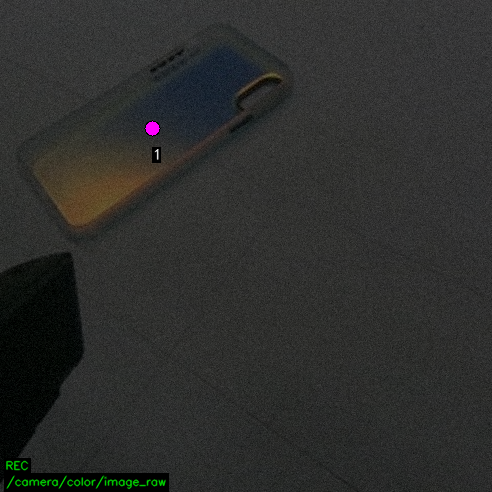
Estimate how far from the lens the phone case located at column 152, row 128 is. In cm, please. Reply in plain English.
Roughly 24.9 centimetres from the viewpoint.
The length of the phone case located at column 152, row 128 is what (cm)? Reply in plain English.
It's 15.5 centimetres long.
